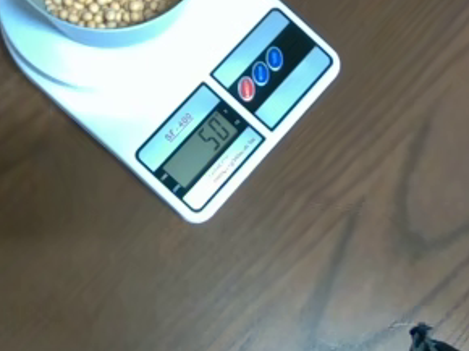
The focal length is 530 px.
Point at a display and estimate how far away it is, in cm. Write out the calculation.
Pixel: (214, 135)
Opposite edges: (173, 178), (227, 120)
Size in pixels = √((227 - 173)² + (178 - 120)²) = 79 px
True size ≈ 5.2 cm
Distance = focal length · true size / size in pixels = 530 · 5.2 / 79 = 34.9 cm
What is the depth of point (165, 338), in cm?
33.0
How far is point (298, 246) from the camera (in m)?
0.343
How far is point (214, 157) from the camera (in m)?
0.338
